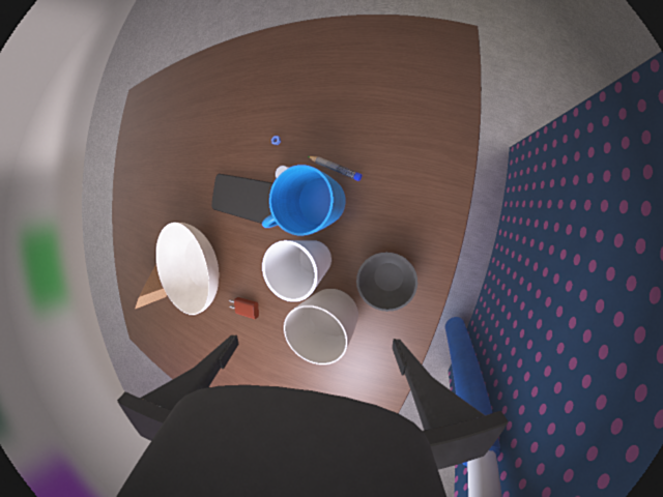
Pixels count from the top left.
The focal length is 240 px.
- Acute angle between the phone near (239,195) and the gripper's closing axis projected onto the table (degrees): 13
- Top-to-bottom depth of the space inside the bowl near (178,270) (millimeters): 56
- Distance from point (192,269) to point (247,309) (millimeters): 174
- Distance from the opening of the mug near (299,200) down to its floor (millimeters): 67
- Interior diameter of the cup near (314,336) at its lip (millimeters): 85
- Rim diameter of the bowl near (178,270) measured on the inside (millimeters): 180
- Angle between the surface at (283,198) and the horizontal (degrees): 85
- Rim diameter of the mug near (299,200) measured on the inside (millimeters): 78
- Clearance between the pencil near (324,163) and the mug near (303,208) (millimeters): 12
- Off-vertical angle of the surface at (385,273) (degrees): 90
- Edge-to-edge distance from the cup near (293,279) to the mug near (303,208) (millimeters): 8
